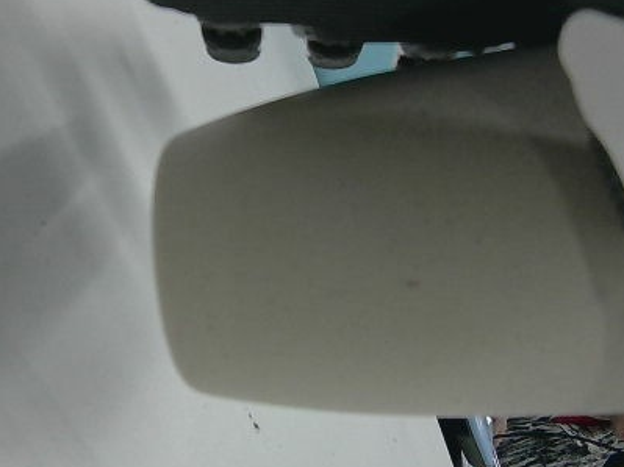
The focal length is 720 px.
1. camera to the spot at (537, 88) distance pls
About 0.106 meters
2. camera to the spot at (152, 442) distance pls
About 0.240 meters
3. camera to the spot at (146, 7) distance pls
About 0.308 meters
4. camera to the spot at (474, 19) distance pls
About 0.096 meters
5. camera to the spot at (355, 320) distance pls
About 0.115 meters
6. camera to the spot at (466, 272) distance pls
About 0.107 meters
